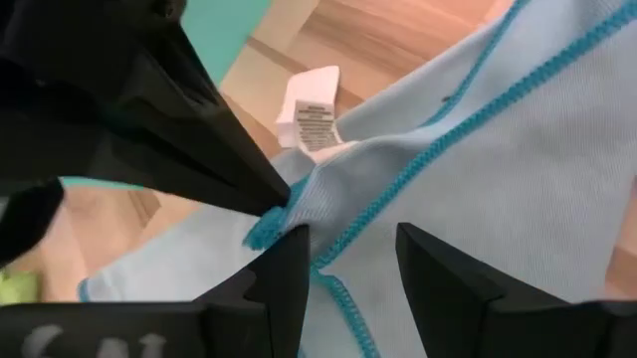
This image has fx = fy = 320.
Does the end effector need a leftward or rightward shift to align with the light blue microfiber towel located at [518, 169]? right
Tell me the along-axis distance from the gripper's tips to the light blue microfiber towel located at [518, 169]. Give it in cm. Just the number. 2.0
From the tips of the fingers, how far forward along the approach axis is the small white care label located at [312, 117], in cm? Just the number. 7.0
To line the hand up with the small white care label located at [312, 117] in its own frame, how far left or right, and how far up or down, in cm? left: 1.5; up: 3.0
